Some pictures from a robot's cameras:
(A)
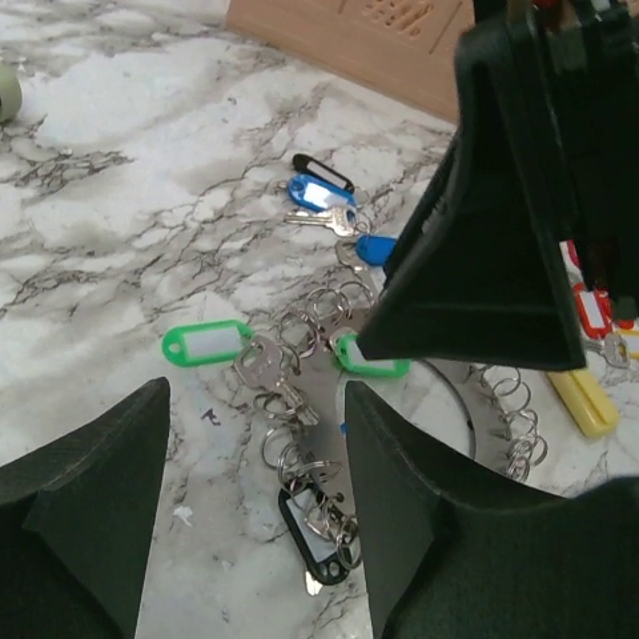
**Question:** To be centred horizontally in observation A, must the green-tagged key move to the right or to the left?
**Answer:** Right

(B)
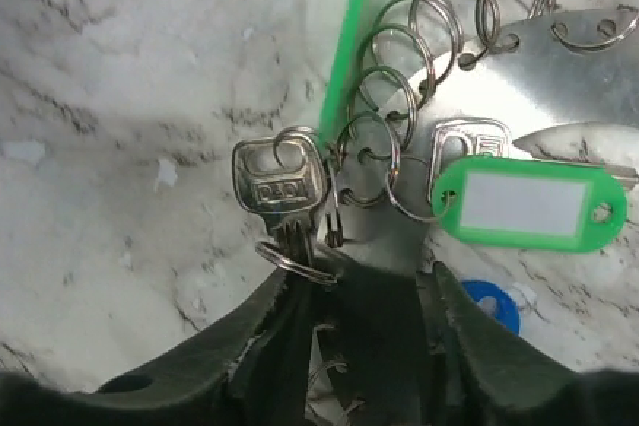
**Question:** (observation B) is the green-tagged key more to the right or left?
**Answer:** Right

